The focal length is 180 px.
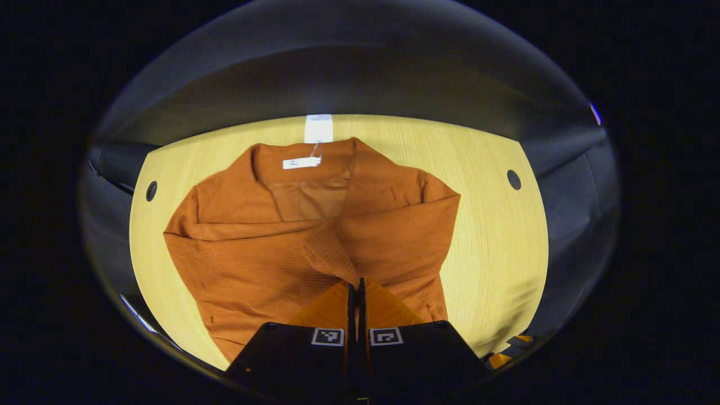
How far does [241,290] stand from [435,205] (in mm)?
238

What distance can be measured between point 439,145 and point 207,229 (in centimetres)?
33.9

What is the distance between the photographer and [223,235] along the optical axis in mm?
157

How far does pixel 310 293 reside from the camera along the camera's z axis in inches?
5.81

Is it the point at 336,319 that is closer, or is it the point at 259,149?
the point at 336,319

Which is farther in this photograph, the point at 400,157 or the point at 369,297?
the point at 400,157

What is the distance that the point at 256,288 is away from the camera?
0.140 m

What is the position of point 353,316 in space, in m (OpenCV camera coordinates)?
(-0.002, 0.069, 0.082)

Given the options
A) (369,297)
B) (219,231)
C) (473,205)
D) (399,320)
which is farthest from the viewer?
(473,205)

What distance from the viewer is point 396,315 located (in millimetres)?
81

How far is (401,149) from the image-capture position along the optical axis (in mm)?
231

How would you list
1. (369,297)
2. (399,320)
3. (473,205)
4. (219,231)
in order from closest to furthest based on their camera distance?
(399,320), (369,297), (219,231), (473,205)

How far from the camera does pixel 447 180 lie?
229mm

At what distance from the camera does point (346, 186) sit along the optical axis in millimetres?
195

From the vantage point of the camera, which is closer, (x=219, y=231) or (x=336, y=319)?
(x=336, y=319)

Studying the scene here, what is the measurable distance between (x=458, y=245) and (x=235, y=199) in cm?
28.7

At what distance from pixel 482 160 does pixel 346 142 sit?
23.2cm

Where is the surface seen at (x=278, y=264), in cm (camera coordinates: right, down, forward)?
(-7.7, 6.2, 15.3)

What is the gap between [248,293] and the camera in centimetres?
13.7

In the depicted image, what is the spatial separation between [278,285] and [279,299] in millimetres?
17

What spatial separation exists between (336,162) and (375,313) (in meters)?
0.176

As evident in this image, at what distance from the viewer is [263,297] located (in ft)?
0.450

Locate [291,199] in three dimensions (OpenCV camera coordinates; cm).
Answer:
(-7.2, -0.9, 18.5)
